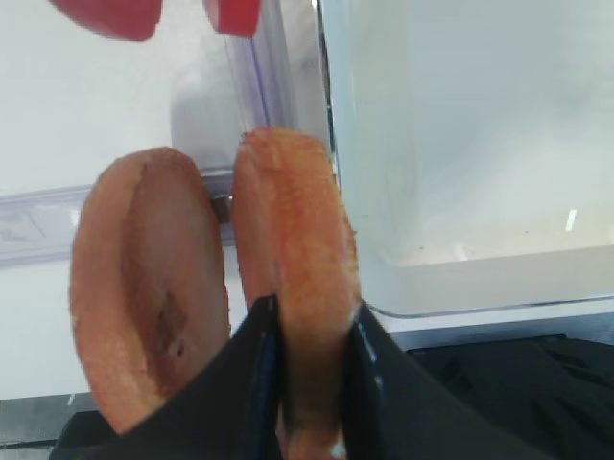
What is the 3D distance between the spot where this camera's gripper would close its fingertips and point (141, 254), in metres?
0.049

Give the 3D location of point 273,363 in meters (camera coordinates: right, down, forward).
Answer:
(-0.007, 0.032, 0.096)

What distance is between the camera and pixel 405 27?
6.66 inches

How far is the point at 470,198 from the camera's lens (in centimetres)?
20.6

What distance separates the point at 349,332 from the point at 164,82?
0.418 ft

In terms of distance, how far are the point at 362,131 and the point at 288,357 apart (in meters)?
0.116

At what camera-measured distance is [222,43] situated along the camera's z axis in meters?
0.172

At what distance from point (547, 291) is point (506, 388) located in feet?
0.878

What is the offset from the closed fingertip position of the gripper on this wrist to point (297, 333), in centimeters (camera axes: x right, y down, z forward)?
(-0.3, -0.3, -2.7)

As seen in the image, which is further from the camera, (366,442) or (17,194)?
(17,194)

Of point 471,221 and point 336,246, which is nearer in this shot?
point 336,246

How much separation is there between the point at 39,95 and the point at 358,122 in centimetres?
12.4

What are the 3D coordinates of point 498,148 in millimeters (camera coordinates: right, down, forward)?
(78, -25, 193)

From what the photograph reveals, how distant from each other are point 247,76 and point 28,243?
0.426 ft

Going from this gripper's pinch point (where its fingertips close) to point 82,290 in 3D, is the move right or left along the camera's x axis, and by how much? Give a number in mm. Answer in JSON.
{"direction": "left", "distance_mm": 57}

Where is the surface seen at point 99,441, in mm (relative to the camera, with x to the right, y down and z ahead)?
(-123, 137, 278)

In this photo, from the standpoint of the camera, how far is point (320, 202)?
0.098 m

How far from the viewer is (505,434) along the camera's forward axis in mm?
63

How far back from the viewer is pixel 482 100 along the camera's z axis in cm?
18.3

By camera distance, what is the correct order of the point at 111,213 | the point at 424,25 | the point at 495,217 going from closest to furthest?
the point at 111,213, the point at 424,25, the point at 495,217

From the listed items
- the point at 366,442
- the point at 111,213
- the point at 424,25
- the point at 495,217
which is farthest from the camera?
the point at 495,217

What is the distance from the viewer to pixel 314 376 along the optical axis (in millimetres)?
97

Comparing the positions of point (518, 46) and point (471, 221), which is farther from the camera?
point (471, 221)

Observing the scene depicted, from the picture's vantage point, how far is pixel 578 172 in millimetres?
199

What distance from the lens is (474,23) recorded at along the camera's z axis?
168 mm

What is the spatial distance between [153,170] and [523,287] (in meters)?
0.165

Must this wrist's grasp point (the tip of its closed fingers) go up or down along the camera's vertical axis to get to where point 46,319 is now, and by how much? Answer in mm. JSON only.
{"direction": "down", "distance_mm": 28}
